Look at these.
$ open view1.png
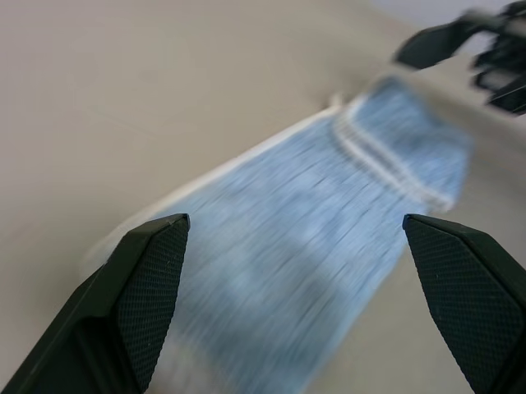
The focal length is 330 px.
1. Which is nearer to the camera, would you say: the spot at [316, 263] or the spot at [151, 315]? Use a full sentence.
Of the spot at [316, 263] and the spot at [151, 315], nearest the camera position is the spot at [151, 315].
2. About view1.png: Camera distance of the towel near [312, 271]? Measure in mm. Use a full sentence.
Measured from the camera, the towel near [312, 271] is 167 mm away.
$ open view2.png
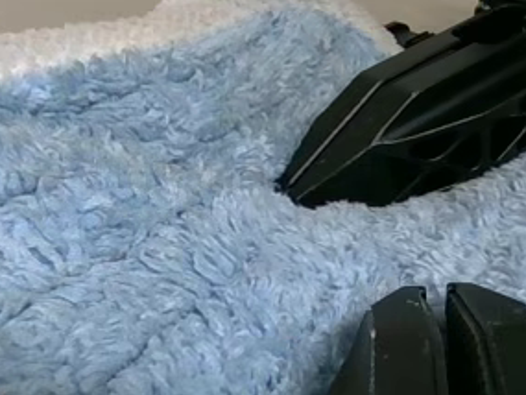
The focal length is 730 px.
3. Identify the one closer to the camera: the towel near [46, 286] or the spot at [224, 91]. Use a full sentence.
Looking at the towel near [46, 286] and the spot at [224, 91], the camera sits closer to the towel near [46, 286].
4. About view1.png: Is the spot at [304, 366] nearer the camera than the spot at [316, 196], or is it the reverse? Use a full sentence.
Comparing the spot at [304, 366] and the spot at [316, 196], the smaller distance from the camera belongs to the spot at [304, 366].
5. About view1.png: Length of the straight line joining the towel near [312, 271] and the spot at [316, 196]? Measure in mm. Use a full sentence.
The distance from the towel near [312, 271] to the spot at [316, 196] is 54 mm.
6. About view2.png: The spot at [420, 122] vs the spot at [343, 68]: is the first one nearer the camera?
Yes
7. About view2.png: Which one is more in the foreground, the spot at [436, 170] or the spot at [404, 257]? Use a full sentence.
Of the spot at [436, 170] and the spot at [404, 257], nearest the camera position is the spot at [404, 257].
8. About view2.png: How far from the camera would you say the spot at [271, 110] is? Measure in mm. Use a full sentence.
The depth of the spot at [271, 110] is 145 mm.
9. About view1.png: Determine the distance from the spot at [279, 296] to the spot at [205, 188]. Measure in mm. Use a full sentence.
Between the spot at [279, 296] and the spot at [205, 188], the distance is 72 mm.
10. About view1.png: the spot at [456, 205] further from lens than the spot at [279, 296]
Yes
